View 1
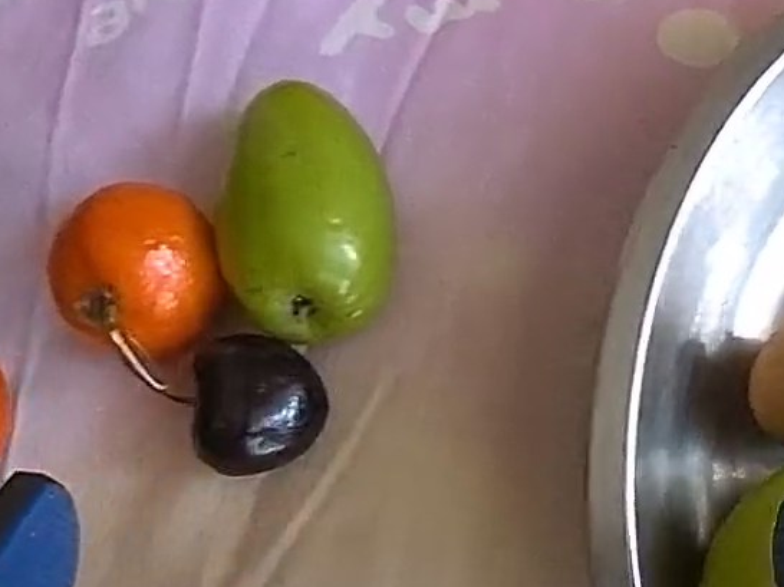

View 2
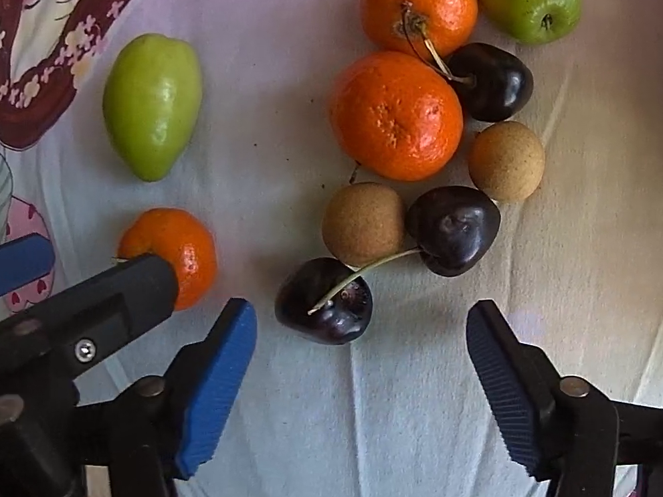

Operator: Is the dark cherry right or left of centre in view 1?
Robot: left
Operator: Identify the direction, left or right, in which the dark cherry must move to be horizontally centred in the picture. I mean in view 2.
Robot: left
